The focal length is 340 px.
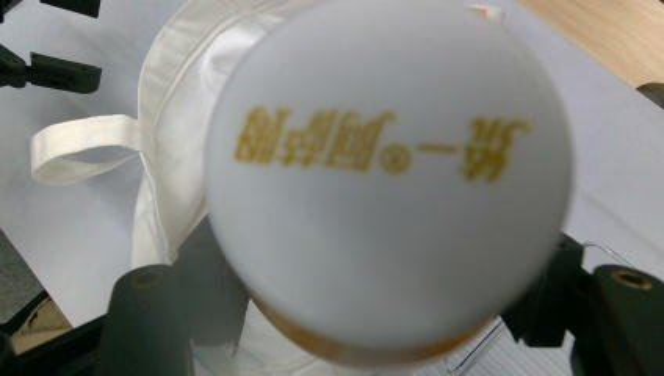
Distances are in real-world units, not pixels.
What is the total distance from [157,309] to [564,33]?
406mm

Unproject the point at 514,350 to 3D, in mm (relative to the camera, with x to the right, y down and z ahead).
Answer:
(146, 130, 269)

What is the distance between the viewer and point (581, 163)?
0.288 meters

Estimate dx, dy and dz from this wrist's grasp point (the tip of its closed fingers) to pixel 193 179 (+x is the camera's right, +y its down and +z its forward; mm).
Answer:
(-113, -13, 144)

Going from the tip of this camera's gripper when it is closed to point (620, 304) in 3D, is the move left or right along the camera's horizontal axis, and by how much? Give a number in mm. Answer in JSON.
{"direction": "right", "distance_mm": 44}

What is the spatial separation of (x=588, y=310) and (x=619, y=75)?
35.0cm

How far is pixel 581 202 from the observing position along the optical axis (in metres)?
0.283

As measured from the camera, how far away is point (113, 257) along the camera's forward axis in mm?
317

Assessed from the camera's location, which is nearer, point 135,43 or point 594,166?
point 594,166

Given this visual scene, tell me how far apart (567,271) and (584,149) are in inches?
10.88

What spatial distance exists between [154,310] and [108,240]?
0.317 meters

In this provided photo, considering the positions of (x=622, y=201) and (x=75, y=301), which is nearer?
(x=622, y=201)

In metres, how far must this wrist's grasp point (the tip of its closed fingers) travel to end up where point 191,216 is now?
0.189

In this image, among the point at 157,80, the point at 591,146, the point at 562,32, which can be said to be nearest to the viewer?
the point at 157,80

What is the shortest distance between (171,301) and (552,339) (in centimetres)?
8.2

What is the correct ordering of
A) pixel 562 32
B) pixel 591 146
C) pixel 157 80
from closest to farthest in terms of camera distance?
pixel 157 80, pixel 591 146, pixel 562 32

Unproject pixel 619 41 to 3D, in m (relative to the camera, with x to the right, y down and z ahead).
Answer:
(0.272, -0.138, 0.319)

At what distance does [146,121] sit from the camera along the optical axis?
24.5 centimetres

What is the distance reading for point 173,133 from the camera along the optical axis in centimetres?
27.3

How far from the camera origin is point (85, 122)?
8.43 inches

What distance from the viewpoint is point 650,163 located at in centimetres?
28.2

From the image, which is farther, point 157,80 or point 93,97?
point 93,97

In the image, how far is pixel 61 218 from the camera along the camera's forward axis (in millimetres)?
330

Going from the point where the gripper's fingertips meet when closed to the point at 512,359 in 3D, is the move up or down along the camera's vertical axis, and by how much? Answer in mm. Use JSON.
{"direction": "down", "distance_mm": 130}

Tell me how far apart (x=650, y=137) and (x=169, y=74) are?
402mm

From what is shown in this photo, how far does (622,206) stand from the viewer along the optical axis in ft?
0.917

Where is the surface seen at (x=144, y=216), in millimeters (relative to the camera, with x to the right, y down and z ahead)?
(-129, 20, 234)
